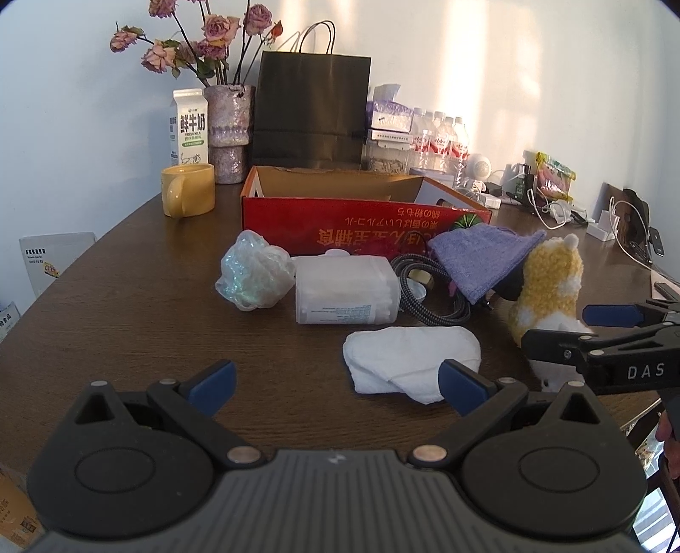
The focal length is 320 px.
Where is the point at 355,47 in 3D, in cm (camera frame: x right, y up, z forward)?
(4.6, 61.3, 65.8)

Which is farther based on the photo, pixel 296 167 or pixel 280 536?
pixel 296 167

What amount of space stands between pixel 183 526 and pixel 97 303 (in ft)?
1.004

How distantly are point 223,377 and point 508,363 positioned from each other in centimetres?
22.9

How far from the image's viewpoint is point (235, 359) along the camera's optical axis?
0.219 m

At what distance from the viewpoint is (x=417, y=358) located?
219 mm

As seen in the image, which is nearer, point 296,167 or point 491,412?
point 491,412

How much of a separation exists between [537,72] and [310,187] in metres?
0.879

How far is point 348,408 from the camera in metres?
0.192

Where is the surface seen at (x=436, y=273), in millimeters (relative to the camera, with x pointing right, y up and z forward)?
(100, 11, 314)

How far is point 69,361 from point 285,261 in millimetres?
207

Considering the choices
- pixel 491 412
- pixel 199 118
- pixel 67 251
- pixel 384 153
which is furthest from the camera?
pixel 67 251

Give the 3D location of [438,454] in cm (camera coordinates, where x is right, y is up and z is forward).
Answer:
(2.1, -3.6, 5.8)

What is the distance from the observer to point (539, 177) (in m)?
0.850

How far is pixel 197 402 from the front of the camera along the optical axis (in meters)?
0.094

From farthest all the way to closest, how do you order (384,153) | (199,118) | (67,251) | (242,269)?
(67,251), (384,153), (199,118), (242,269)

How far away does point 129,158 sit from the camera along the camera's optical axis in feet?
2.341

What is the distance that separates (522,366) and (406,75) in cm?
79.0

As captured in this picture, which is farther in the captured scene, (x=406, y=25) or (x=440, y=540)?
(x=406, y=25)

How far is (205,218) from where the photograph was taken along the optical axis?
1.564ft

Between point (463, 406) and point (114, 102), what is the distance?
3.340ft

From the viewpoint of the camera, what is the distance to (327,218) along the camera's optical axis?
356 millimetres

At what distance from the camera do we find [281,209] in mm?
340
